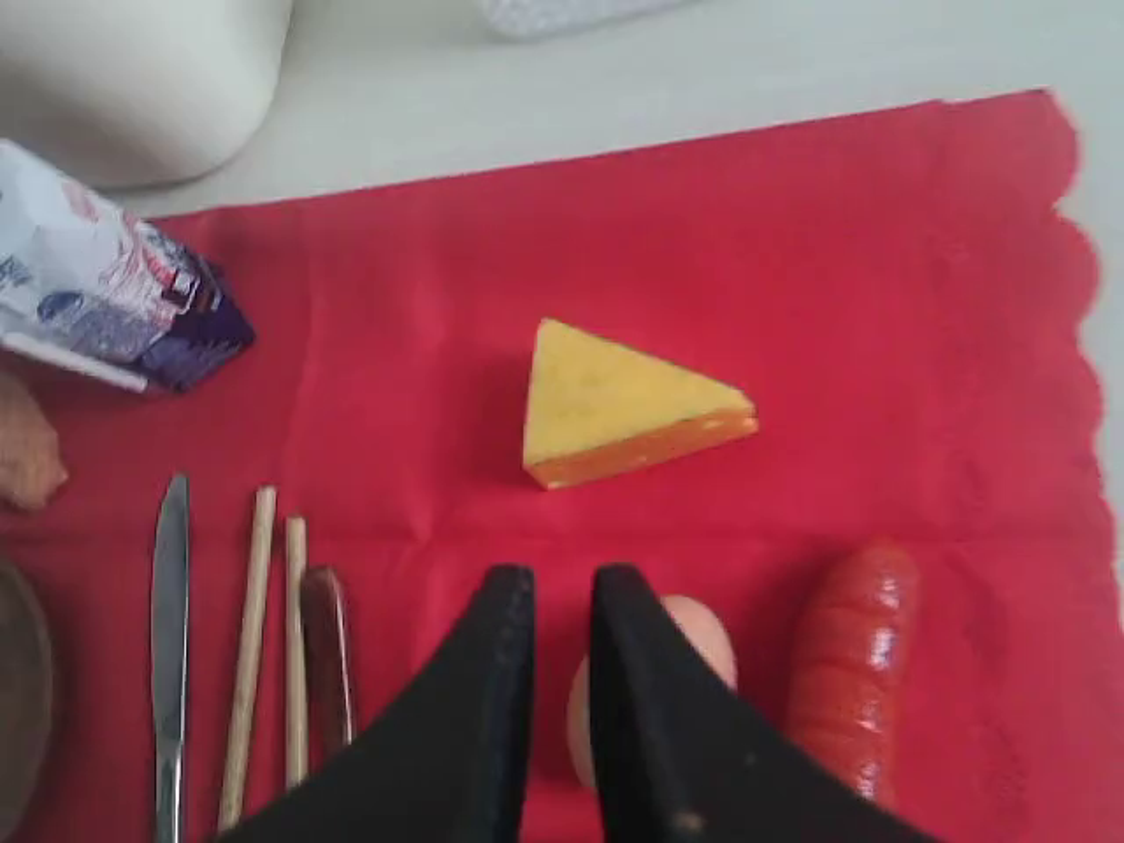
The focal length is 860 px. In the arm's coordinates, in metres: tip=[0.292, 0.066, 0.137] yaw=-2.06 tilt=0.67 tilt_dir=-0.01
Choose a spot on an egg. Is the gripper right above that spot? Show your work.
Egg: at (713, 634)
Going straight down, the gripper lands at: (727, 611)
Error right in the picture ≈ 0.000 m
Error up in the picture ≈ -0.006 m
Picture right, in the arm's axes = (cos(yaw), sin(yaw)) = (cos(-2.06), sin(-2.06)) = (-0.470, -0.883)
Picture up, in the arm's axes = (-sin(yaw), cos(yaw)) = (0.883, -0.470)
Move = error right · picture right + error up · picture up = 0.000 · (-0.470, -0.883) + (-0.006) · (0.883, -0.470) = (-0.005, 0.003) m
Target = tip + move = (0.292, 0.066) + (-0.005, 0.003) = (0.287, 0.069) m
Length of the move = √((-0.005)² + 0.003²) = 0.006 m
Lined up (within 0.02 m)? 0.006 < 0.02, so yes
